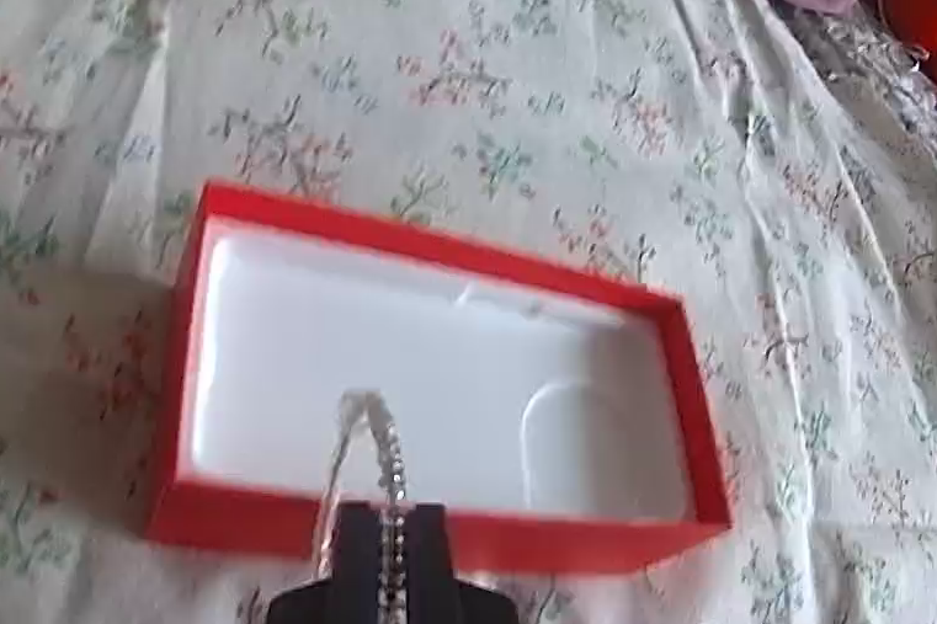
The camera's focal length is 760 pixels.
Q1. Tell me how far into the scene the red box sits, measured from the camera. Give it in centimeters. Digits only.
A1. 24.7

